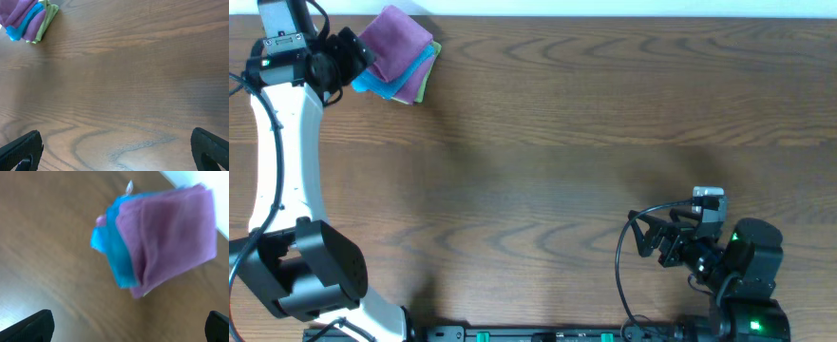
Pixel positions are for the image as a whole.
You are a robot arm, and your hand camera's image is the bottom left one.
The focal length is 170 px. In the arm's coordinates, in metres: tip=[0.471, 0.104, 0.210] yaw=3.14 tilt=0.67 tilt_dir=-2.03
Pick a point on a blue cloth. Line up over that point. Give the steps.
Blue cloth: pixel (116, 257)
Spot straight below the gripper: (87, 294)
Offset right in the image ≈ 0.032 m
Offset up in the image ≈ 0.057 m
Image right, in the arm's axes = (cos(yaw), sin(yaw)) = (cos(3.14), sin(3.14)) = (-1.000, 0.002)
Image up, in the arm's axes = (-sin(yaw), cos(yaw)) = (-0.002, -1.000)
Move = offset right · image right + offset up · image up = 0.032 · (-1.000, 0.002) + 0.057 · (-0.002, -1.000) = (-0.032, -0.057) m
New position = tip + move = (0.471, 0.104) + (-0.032, -0.057) = (0.439, 0.047) m
Length of the move = √((-0.032)² + (-0.057)²) = 0.065 m
Lined up to begin with (within 0.02 m)? 0.065 ≥ 0.02, so no
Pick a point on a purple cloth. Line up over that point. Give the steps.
Purple cloth: pixel (173, 229)
Spot straight below the gripper: (87, 294)
Offset right in the image ≈ 0.100 m
Offset up in the image ≈ 0.094 m
Image right, in the arm's axes = (cos(yaw), sin(yaw)) = (cos(3.14), sin(3.14)) = (-1.000, 0.002)
Image up, in the arm's axes = (-sin(yaw), cos(yaw)) = (-0.002, -1.000)
Move = offset right · image right + offset up · image up = 0.100 · (-1.000, 0.002) + 0.094 · (-0.002, -1.000) = (-0.100, -0.094) m
New position = tip + move = (0.471, 0.104) + (-0.100, -0.094) = (0.371, 0.010) m
Length of the move = √((-0.100)² + (-0.094)²) = 0.137 m
Lined up to begin with (within 0.02 m)? 0.137 ≥ 0.02, so no
